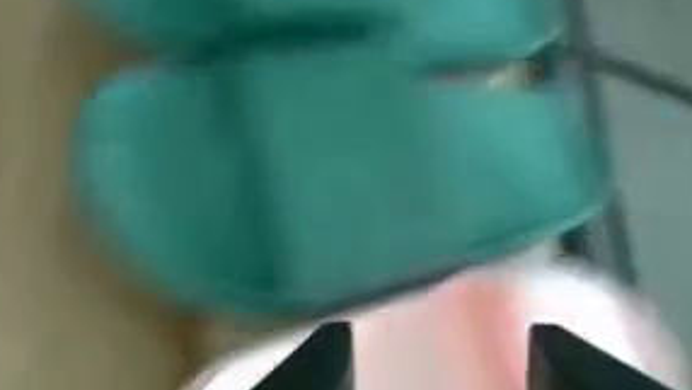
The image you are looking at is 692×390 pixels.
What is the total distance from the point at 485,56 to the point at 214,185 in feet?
0.582

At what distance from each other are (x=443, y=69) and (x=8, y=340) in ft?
0.764

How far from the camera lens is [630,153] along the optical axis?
207.2 centimetres

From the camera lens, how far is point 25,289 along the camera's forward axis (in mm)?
314

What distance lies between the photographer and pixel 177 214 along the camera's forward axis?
0.293 m

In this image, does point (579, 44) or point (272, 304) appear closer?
point (272, 304)

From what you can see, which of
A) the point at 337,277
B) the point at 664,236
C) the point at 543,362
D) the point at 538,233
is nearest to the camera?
the point at 543,362

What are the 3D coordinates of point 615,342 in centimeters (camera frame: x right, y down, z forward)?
(11.9, 6.5, 33.8)

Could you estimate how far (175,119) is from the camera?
0.303 m

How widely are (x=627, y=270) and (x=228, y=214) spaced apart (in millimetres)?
1753

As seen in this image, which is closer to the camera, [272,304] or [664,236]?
[272,304]

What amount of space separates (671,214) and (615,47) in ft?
1.698

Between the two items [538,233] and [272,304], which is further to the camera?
[538,233]

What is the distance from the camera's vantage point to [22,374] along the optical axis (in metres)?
0.301

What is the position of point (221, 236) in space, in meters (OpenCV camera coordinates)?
(-0.046, 0.016, 0.298)

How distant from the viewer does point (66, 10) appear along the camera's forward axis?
0.374 m

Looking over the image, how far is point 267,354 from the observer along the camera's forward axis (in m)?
0.279

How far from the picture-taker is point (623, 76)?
219.5 cm

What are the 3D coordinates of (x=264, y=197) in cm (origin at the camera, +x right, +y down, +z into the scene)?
(-2.9, 0.1, 29.4)

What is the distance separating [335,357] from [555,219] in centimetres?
30.9

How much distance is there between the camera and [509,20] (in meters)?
0.427

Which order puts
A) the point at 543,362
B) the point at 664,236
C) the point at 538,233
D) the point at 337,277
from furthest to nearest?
1. the point at 664,236
2. the point at 538,233
3. the point at 337,277
4. the point at 543,362

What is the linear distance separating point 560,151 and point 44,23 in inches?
10.11
